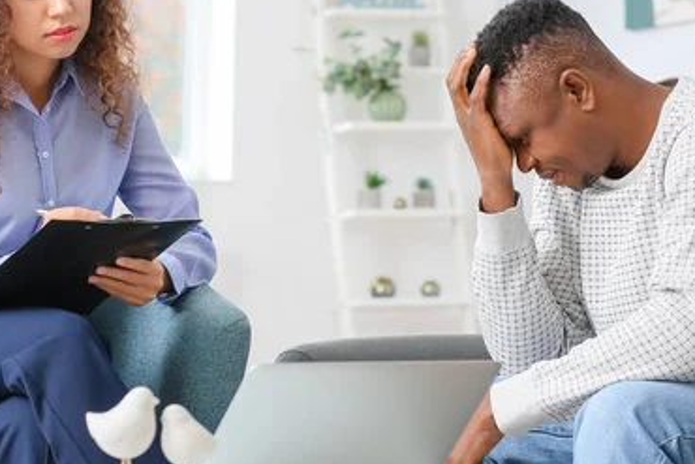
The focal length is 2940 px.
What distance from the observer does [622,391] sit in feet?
10.2

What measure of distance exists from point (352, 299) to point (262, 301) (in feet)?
0.90

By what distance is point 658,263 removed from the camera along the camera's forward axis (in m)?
3.29

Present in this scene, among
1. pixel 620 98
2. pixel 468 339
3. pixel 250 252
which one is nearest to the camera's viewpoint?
pixel 620 98

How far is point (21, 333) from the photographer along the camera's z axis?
3990mm

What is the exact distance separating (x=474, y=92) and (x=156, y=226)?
0.68 metres

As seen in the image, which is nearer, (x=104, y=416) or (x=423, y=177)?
(x=104, y=416)

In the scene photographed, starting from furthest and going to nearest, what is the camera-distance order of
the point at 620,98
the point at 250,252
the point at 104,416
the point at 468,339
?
the point at 250,252
the point at 468,339
the point at 620,98
the point at 104,416

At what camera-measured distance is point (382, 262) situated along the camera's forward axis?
364 inches

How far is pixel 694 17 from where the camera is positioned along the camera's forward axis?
311 inches

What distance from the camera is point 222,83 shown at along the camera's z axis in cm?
902

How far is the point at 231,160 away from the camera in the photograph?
8879mm

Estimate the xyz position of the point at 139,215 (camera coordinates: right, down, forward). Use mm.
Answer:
(-345, -28, 4890)

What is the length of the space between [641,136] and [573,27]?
0.15 meters

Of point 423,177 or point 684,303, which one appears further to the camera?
point 423,177

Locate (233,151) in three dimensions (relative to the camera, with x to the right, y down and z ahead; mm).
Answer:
(-344, -244, 8886)

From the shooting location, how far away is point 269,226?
8918 millimetres

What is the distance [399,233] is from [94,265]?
510 centimetres

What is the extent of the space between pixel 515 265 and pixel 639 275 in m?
0.21

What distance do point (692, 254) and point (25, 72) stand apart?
174 centimetres

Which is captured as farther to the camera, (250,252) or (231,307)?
(250,252)

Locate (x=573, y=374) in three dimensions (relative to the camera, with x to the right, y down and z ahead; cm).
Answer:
(25, 16, 325)

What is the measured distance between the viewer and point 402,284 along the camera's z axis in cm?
930
